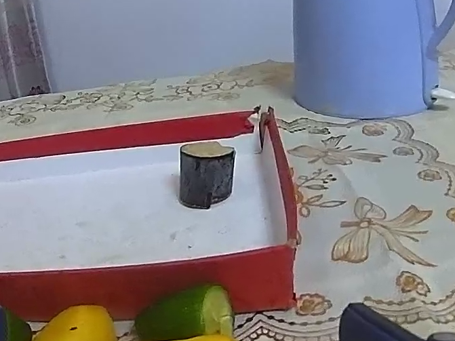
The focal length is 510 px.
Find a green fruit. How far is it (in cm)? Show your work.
Position in the image: (197, 311)
Edges: (138, 314), (232, 310)
Size in pixels = √((232 - 138)² + (314 - 310)²) = 94 px
Physical size ≈ 3.9 cm
Depth = focal length · physical size / size in pixels = 510 · 3.9 / 94 = 21.2 cm
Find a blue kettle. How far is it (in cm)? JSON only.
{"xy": [367, 30], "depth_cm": 41.8}
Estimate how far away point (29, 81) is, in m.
1.430
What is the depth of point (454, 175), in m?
0.313
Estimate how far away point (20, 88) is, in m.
1.415
